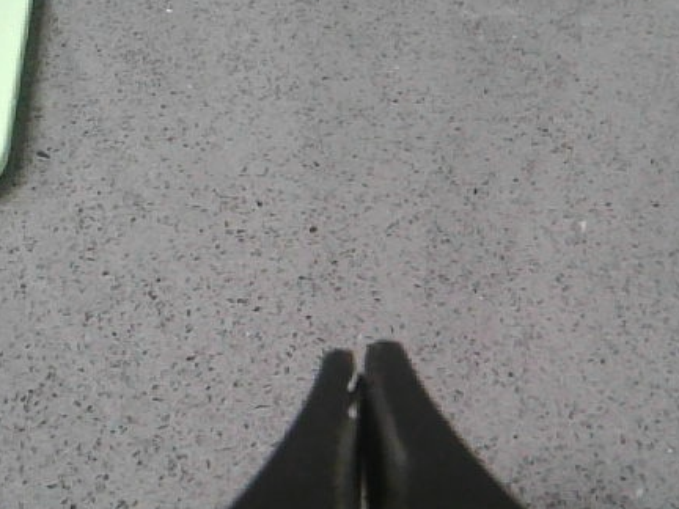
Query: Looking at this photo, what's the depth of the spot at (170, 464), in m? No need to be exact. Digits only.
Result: 0.26
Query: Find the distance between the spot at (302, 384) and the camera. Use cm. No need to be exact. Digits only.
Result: 28
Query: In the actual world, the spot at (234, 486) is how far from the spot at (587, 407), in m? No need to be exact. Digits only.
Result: 0.12
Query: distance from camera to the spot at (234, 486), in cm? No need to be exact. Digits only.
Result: 26
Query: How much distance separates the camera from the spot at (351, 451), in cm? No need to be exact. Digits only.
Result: 9
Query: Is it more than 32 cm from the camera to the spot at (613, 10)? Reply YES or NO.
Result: YES
